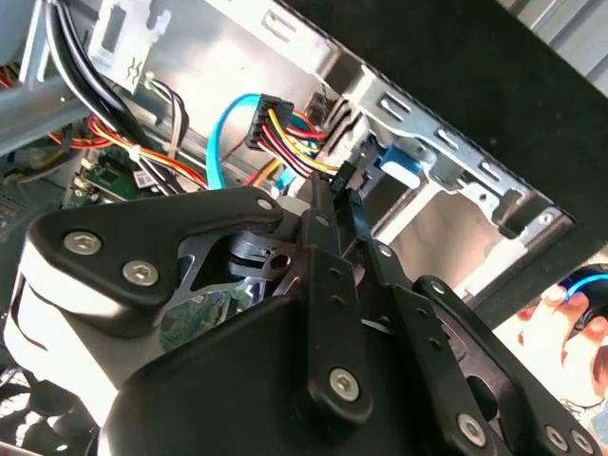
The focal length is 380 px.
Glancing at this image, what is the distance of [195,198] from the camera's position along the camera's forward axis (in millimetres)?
101

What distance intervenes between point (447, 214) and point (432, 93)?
144 mm

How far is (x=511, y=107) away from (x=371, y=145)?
55mm

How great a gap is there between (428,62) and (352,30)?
26 mm

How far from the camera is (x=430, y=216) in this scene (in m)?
0.27

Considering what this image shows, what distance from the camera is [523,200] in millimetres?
147

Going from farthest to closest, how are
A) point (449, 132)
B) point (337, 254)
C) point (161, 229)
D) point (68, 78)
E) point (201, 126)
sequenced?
point (201, 126)
point (68, 78)
point (449, 132)
point (337, 254)
point (161, 229)

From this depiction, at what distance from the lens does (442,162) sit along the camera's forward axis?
0.15m

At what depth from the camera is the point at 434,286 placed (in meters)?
0.12

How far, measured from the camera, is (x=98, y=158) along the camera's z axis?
1.011 ft

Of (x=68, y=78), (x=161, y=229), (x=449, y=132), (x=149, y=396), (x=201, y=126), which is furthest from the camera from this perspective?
(x=201, y=126)

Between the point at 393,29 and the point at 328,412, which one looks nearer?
the point at 328,412

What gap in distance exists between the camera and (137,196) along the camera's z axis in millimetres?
302

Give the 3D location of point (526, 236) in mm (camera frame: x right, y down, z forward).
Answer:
(93, 4, 155)

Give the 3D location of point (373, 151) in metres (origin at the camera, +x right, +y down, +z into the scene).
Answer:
(0.030, -0.031, 0.159)

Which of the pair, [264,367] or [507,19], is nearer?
[264,367]

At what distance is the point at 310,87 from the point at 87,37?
16.4cm

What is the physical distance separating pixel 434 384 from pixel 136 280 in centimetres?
6.1

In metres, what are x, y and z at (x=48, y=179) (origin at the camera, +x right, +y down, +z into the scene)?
(-0.231, -0.043, 0.338)

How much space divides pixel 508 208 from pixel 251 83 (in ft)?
0.70

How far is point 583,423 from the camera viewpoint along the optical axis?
1.319ft

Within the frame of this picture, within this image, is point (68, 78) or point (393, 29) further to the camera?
point (68, 78)

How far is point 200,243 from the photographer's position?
9.4 centimetres
